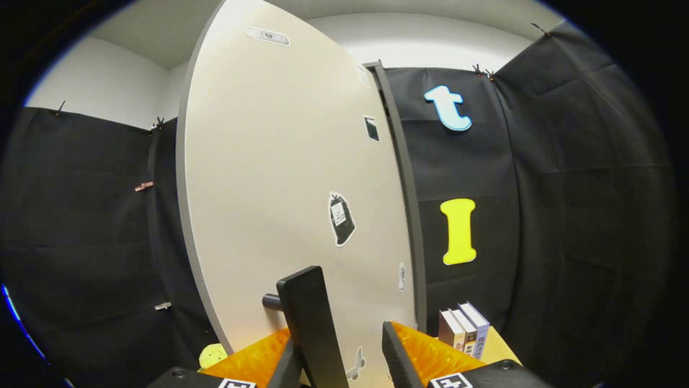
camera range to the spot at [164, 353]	581 millimeters
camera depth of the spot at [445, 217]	900 millimeters
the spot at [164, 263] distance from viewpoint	803 millimeters
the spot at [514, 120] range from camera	838 millimeters
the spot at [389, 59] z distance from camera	1014 millimeters
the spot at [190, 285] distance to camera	816 millimeters
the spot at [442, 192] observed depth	906 millimeters
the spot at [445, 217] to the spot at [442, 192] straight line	115 millimeters
